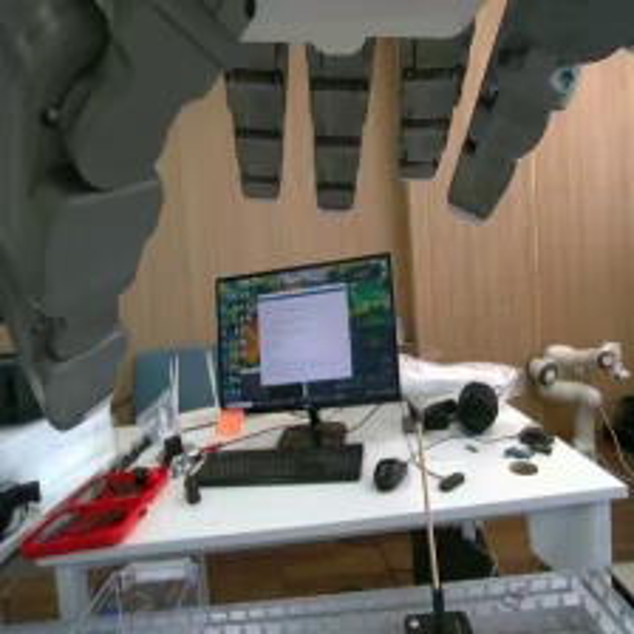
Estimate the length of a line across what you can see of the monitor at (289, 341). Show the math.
True size ~ 51.9 cm
Endpoints: (220, 346), (395, 334)
Size in the image = sqrt((395 - 220)**2 + (346 - 334)**2) = 175 px
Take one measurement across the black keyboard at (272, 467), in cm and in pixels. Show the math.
True size ~ 41.9 cm
Endpoints: (199, 471), (360, 463)
Size in the image = sqrt((360 - 199)**2 + (471 - 463)**2) = 161 px
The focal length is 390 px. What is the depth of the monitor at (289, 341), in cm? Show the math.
Distance = focal length * true size / size in the image = 390 * 51.9 / 175 = 115.7 cm
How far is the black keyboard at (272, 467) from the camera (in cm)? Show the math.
Distance = focal length * true size / size in the image = 390 * 41.9 / 161 = 101.5 cm
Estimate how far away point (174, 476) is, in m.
1.028
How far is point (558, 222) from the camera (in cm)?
255.6
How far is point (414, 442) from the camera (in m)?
1.038
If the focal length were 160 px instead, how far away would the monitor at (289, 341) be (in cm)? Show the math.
Distance = focal length * true size / size in the image = 160 * 51.9 / 175 = 47.5 cm
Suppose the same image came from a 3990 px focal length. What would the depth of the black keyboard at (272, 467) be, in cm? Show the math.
Distance = focal length * true size / size in the image = 3990 * 41.9 / 161 = 1038.4 cm
